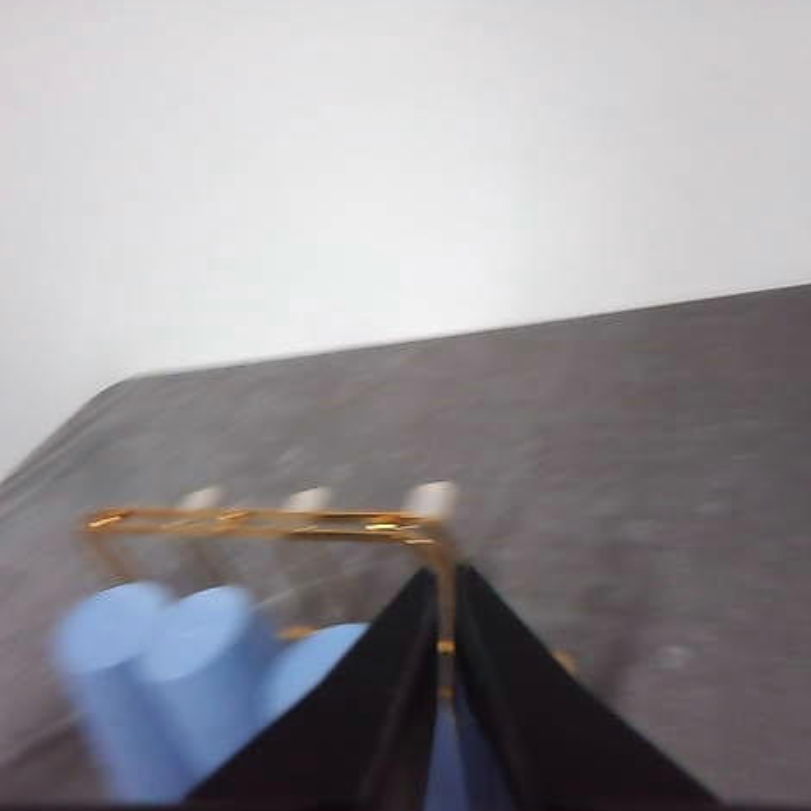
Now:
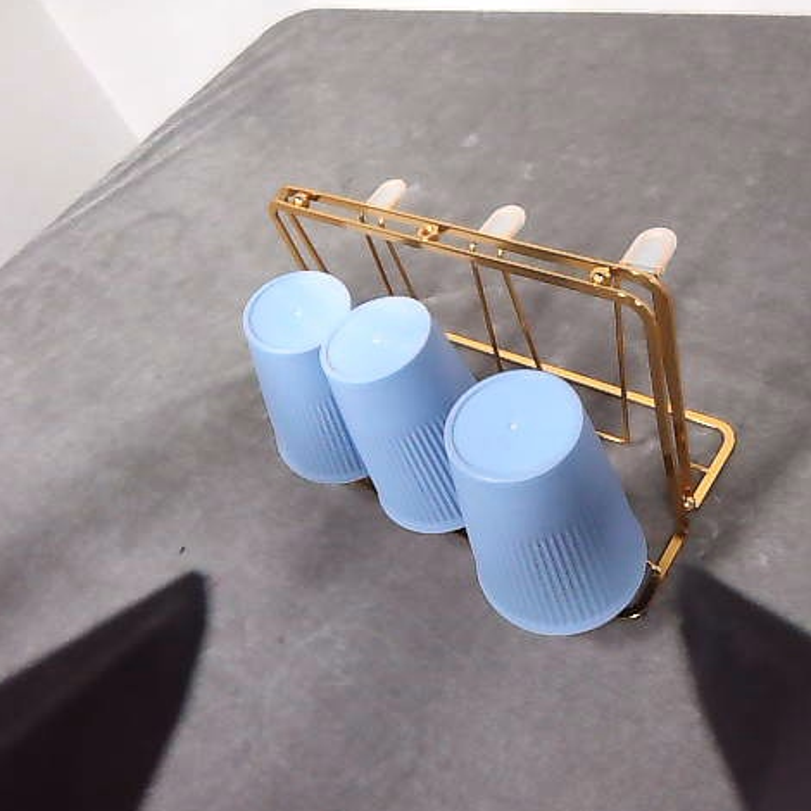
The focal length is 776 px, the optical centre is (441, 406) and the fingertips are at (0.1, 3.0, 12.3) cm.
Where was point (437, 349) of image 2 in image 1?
[257, 627]
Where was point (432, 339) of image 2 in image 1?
[252, 619]
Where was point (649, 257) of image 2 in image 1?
[433, 506]
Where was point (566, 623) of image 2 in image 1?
out of view
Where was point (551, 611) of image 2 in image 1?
out of view
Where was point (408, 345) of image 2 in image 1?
[224, 629]
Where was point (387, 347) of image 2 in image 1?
[202, 636]
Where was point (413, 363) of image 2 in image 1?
[232, 645]
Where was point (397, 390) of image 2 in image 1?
[215, 676]
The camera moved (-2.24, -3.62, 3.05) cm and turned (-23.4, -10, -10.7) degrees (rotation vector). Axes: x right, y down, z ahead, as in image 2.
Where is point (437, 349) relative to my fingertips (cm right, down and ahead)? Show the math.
In image 1: (257, 627)
Lens distortion: small
Corrected for the turn = (257, 627) rotated by (23.4, 10, 10.7) degrees = (393, 280)
Shift in y = 280 - 349 = -69 px
Pixels from centre = 280 - 406 = -126 px
Depth = (focal length × move down - pixels from centre × move ahead) / shift = (776 × (-3.62) - (-126) × 3.05) / (-69) = (-2809.12 - (-384.3)) / (-69) = -2424.82 / (-69) = 35.1 cm
Right of the camera = (x - centre x) × depth / focal length = (437 - 441) × 35.1 / 776 = -0.2 cm
Down from the camera = (y - centre y) × depth / focal length = (349 - 406) × 35.1 / 776 = -2.6 cm
From the fingertips = (right, down, depth) - fingertips = (-0.2, -2.6, 35.1) - (0.1, 3.0, 12.3) = (-0.3, -5.6, 22.8) cm
Between the fingers? no
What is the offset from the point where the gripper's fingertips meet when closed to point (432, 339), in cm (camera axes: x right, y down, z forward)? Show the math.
In image 1: (252, 619)
Lens distortion: small
Corrected for the turn = (252, 619) rotated by (23.4, 10, 10.7) degrees = (389, 271)
Shift in y = 271 - 339 = -68 px
Pixels from centre = 271 - 406 = -135 px
Depth = (focal length × move down - pixels from centre × move ahead) / shift = (776 × (-3.62) - (-135) × 3.05) / (-68) = (-2809.12 - (-411.75)) / (-68) = -2397.37 / (-68) = 35.3 cm
Right of the camera = (x - centre x) × depth / focal length = (432 - 441) × 35.3 / 776 = -0.4 cm
Down from the camera = (y - centre y) × depth / focal length = (339 - 406) × 35.3 / 776 = -3.0 cm
From the fingertips = (right, down, depth) - fingertips = (-0.4, -3.0, 35.3) - (0.1, 3.0, 12.3) = (-0.5, -6.0, 23.0) cm
Between the fingers? no
